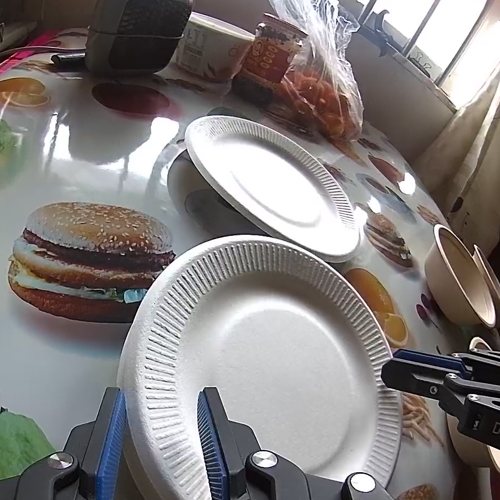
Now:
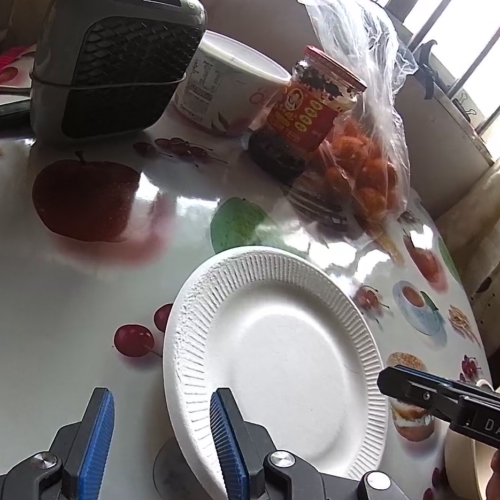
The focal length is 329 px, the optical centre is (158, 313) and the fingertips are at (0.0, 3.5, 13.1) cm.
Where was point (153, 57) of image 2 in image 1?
[163, 21]
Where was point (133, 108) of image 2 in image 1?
[152, 53]
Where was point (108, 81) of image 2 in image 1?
[138, 32]
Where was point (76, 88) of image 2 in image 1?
[119, 35]
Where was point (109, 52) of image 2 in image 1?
[139, 15]
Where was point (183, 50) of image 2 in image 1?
[181, 17]
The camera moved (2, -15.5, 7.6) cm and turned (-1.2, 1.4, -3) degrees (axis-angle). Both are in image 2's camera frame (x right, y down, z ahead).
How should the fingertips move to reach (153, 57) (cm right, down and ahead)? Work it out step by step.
Same point in image 1: (163, 21)
Lens distortion: too large to triangulate
Depth ≈ 17.0 cm
Right of the camera ≈ -0.4 cm
Down from the camera ≈ -17.0 cm
From the fingertips = (right, down, depth) - fingertips = (-0.4, -17.0, 17.0) - (0.0, 3.5, 13.1) = (-0.4, -20.5, 3.9) cm
Would the fingertips close on that exact spot? no
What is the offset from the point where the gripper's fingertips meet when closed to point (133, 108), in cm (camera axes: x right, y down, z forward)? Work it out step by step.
Same point in image 1: (152, 53)
Lens distortion: too large to triangulate
Depth ≈ 20.9 cm
Right of the camera ≈ -1.9 cm
Down from the camera ≈ -15.2 cm
From the fingertips = (right, down, depth) - fingertips = (-1.9, -15.2, 20.9) - (0.0, 3.5, 13.1) = (-1.9, -18.7, 7.8) cm
Would the fingertips close on that exact spot? no
